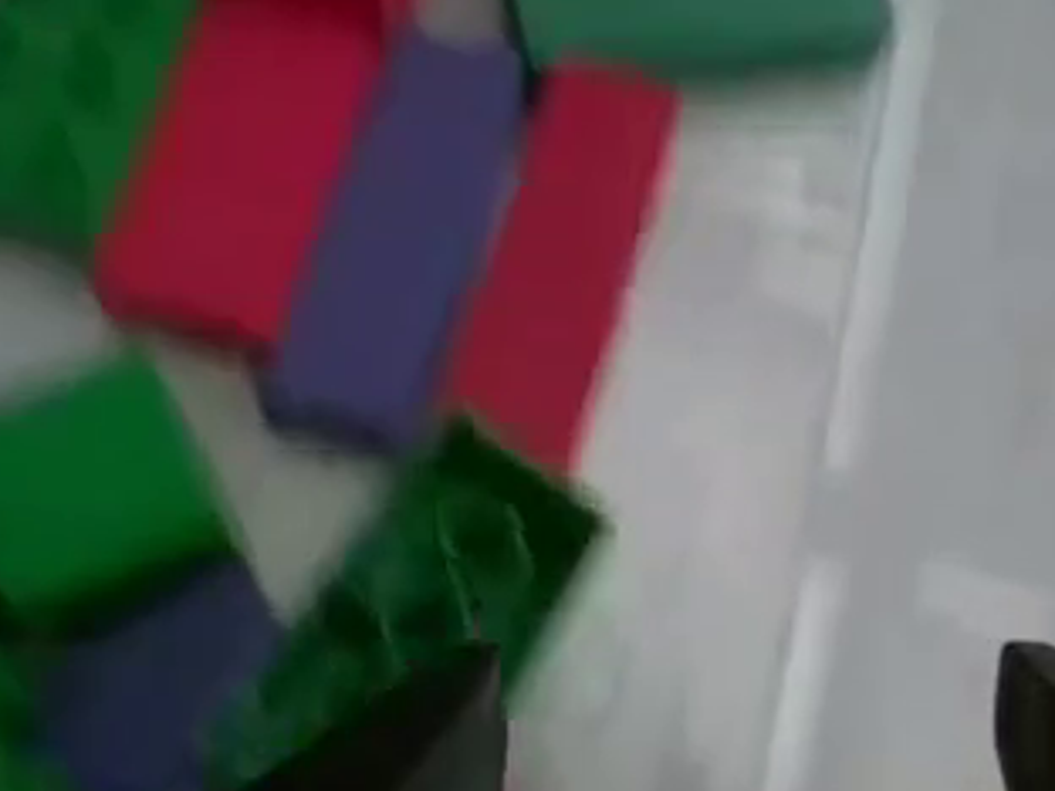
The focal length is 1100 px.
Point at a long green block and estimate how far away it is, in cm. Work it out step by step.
Pixel: (76, 471)
Edge pixels: (41, 392), (128, 601)
Size in pixels = √((128 - 41)² + (601 - 392)²) = 226 px
Actual size ≈ 3.1 cm
Depth = focal length × actual size / size in pixels = 1100 × 3.1 / 226 = 15.1 cm
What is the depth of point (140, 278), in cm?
17.5
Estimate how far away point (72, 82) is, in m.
0.18
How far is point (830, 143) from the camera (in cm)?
22.2
